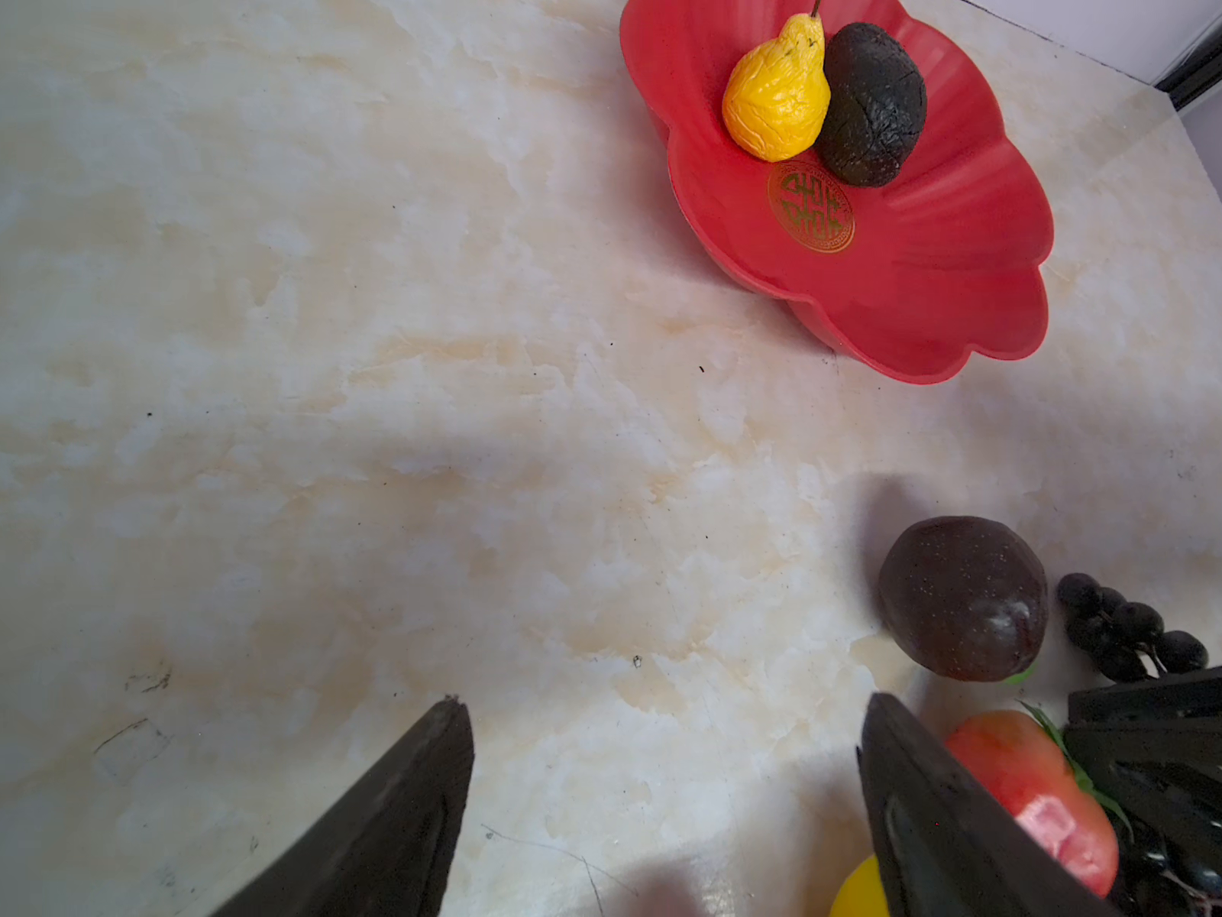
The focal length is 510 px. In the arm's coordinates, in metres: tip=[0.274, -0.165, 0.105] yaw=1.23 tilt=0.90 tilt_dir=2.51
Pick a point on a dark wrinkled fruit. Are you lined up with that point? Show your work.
Dark wrinkled fruit: at (961, 581)
Spot straight below the gripper: (565, 698)
Offset right in the image ≈ 0.137 m
Offset up in the image ≈ 0.037 m
Image right, in the arm's axes = (cos(yaw), sin(yaw)) = (cos(1.23), sin(1.23)) = (0.334, 0.942)
Image up, in the arm's axes = (-sin(yaw), cos(yaw)) = (-0.942, 0.334)
Move = offset right × image right + offset up × image up = 0.137 × (0.334, 0.942) + 0.037 × (-0.942, 0.334) = (0.011, 0.141) m
New position = tip + move = (0.274, -0.165) + (0.011, 0.141) = (0.285, -0.024) m
Length of the move = √(0.011² + 0.141²) = 0.141 m
Lined up (within 0.02 m)? 0.141 ≥ 0.02, so no
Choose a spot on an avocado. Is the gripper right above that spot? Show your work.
Avocado: at (879, 93)
Spot straight below the gripper: (565, 698)
Offset right in the image ≈ 0.136 m
Offset up in the image ≈ 0.269 m
Image right, in the arm's axes = (cos(yaw), sin(yaw)) = (cos(1.23), sin(1.23)) = (0.334, 0.942)
Image up, in the arm's axes = (-sin(yaw), cos(yaw)) = (-0.942, 0.334)
Move = offset right × image right + offset up × image up = 0.136 × (0.334, 0.942) + 0.269 × (-0.942, 0.334) = (-0.208, 0.218) m
New position = tip + move = (0.274, -0.165) + (-0.208, 0.218) = (0.066, 0.053) m
Length of the move = √((-0.208)² + 0.218²) = 0.301 m
Lined up (within 0.02 m)? 0.301 ≥ 0.02, so no
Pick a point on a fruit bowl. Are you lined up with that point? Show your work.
Fruit bowl: at (905, 269)
Spot straight below the gripper: (565, 698)
Offset right in the image ≈ 0.186 m
Offset up in the image ≈ 0.212 m
Image right, in the arm's axes = (cos(yaw), sin(yaw)) = (cos(1.23), sin(1.23)) = (0.334, 0.942)
Image up, in the arm's axes = (-sin(yaw), cos(yaw)) = (-0.942, 0.334)
Move = offset right × image right + offset up × image up = 0.186 × (0.334, 0.942) + 0.212 × (-0.942, 0.334) = (-0.138, 0.246) m
New position = tip + move = (0.274, -0.165) + (-0.138, 0.246) = (0.136, 0.081) m
Length of the move = √((-0.138)² + 0.246²) = 0.282 m
Lined up (within 0.02 m)? 0.282 ≥ 0.02, so no
